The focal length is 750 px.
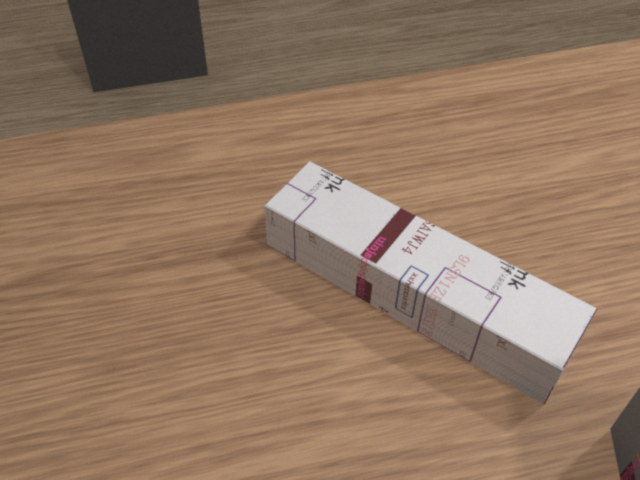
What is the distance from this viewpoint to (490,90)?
23.13 inches

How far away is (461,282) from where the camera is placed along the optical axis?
1.383 feet

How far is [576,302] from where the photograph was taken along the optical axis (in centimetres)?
41.4

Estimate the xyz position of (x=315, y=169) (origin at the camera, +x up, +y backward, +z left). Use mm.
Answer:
(45, -476, 3)

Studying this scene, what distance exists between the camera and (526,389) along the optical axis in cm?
41.8

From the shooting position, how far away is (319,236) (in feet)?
1.452

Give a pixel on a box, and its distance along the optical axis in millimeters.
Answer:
[429, 279], 423 millimeters

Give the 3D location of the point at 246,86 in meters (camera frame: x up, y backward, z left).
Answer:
(0.417, -2.046, 0.200)

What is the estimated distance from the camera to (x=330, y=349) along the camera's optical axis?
43.9 cm

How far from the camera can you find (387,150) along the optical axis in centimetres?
54.4

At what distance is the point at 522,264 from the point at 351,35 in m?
1.822

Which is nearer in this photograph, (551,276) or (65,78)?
(551,276)

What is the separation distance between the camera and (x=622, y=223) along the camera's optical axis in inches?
19.79

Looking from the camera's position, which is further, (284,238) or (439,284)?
(284,238)

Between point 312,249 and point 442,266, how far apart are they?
80 millimetres

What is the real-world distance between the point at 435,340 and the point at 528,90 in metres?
0.248

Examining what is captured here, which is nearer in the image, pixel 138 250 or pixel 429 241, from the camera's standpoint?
pixel 429 241

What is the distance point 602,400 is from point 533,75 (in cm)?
28.5
